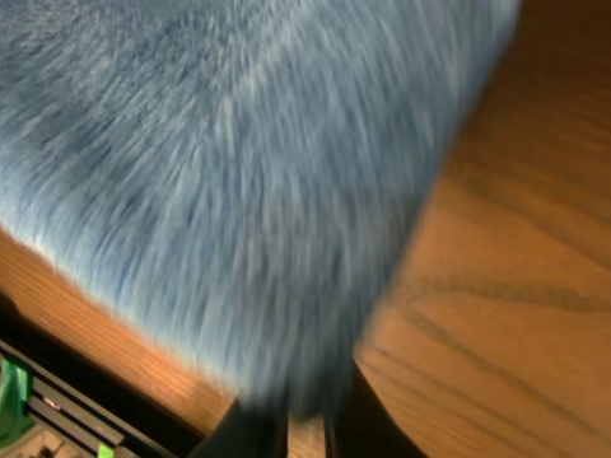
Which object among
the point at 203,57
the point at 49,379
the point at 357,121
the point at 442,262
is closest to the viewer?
the point at 357,121

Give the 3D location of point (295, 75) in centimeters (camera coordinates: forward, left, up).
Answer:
(14.1, 0.3, 5.3)

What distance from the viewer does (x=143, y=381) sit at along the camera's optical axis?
10.76 inches

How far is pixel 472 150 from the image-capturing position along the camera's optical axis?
162 millimetres

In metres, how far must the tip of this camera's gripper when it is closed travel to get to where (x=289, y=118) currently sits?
0.08

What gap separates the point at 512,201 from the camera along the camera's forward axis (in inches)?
6.41

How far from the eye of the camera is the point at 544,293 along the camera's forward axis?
0.17m

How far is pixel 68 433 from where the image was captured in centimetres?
29.0

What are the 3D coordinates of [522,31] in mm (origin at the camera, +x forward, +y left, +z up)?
(144, -76, 69)

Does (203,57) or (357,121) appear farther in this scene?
(203,57)

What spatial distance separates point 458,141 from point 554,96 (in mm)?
35

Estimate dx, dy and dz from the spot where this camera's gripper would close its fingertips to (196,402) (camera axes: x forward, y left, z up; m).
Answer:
(0.168, 0.068, -0.077)

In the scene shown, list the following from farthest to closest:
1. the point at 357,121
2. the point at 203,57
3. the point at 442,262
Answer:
the point at 442,262 → the point at 203,57 → the point at 357,121

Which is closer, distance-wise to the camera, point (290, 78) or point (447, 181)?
point (290, 78)

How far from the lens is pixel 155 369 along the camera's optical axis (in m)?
0.27

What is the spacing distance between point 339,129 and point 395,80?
0.082 ft

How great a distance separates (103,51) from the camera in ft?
0.52

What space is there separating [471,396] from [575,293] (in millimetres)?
68

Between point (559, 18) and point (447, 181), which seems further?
point (447, 181)

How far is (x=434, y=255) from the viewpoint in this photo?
18.0 cm

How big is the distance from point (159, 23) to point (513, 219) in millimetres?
161

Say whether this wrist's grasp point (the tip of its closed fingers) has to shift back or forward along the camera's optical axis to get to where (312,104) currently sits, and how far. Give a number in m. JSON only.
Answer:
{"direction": "forward", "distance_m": 0.040}

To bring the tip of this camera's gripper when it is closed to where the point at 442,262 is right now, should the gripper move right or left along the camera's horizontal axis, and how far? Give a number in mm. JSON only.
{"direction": "right", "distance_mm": 61}

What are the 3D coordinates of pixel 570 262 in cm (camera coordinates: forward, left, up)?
(16.3, -10.5, -1.3)

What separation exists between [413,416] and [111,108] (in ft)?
0.65

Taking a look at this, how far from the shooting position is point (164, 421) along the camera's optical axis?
0.907ft

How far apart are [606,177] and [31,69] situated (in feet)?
0.71
